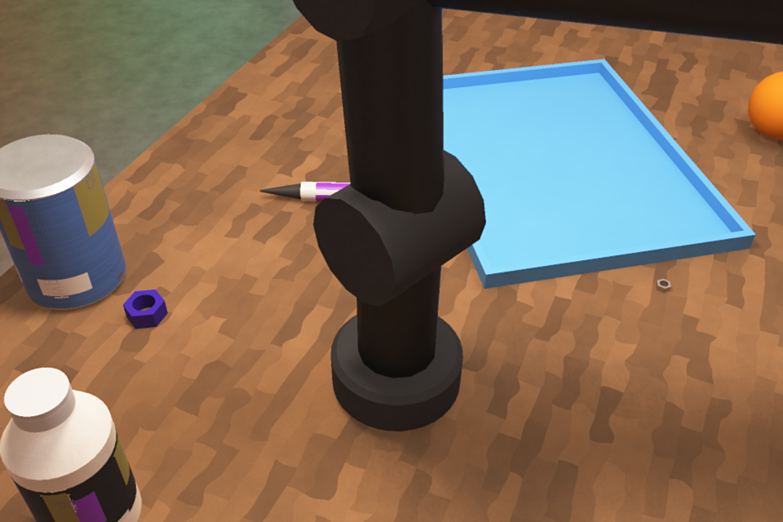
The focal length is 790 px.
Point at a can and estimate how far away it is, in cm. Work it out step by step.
Pixel: (58, 222)
Opposite edges: (30, 136), (80, 306)
Size in pixels = √((80 − 30)² + (306 − 136)²) = 177 px
True size ≈ 12.5 cm
Distance = focal length × true size ÷ size in pixels = 790 × 12.5 ÷ 177 = 55.8 cm
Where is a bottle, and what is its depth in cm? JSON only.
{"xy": [66, 453], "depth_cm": 39.3}
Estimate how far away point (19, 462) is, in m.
0.392
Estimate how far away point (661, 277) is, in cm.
61.9
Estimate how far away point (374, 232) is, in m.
0.400
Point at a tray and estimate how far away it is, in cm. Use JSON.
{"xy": [577, 176], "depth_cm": 71.1}
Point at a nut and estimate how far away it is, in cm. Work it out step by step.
Pixel: (143, 303)
Opposite edges: (125, 312), (166, 306)
Size in pixels = √((166 − 125)² + (312 − 306)²) = 41 px
True size ≈ 2.9 cm
Distance = focal length × true size ÷ size in pixels = 790 × 2.9 ÷ 41 = 55.9 cm
